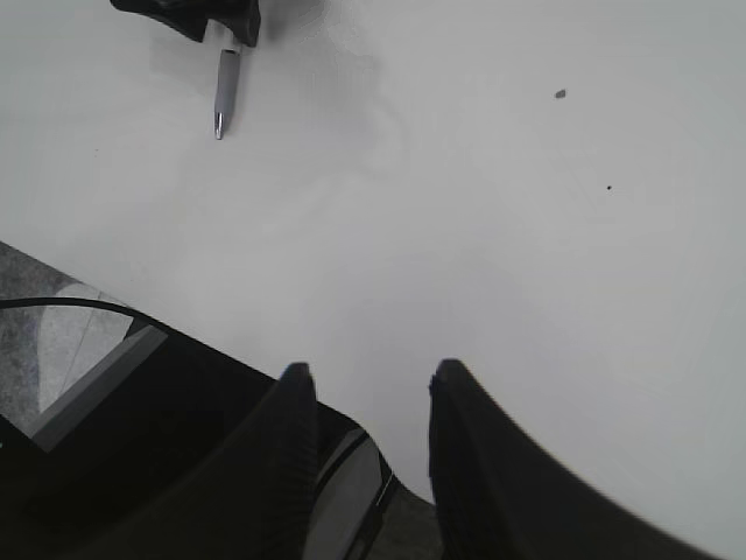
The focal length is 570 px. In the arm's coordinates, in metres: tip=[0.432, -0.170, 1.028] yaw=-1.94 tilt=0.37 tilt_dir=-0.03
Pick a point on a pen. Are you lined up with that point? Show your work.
Pen: pixel (224, 95)
Spot straight below the gripper: (412, 269)
Gap right in the image ~ -0.119 m
Gap up in the image ~ 0.111 m
Image right, in the arm's axes = (cos(yaw), sin(yaw)) = (cos(-1.94), sin(-1.94)) = (-0.361, -0.933)
Image up, in the arm's axes = (-sin(yaw), cos(yaw)) = (0.933, -0.361)
Move = gap right * image right + gap up * image up = -0.119 * (-0.361, -0.933) + 0.111 * (0.933, -0.361) = (0.147, 0.071) m
Goal = tip + move = (0.432, -0.170) + (0.147, 0.071) = (0.579, -0.099) m
Length of the move = sqrt(0.147**2 + 0.071**2) = 0.163 m
Lined up (within 0.02 m)? 0.163 >= 0.02, so no
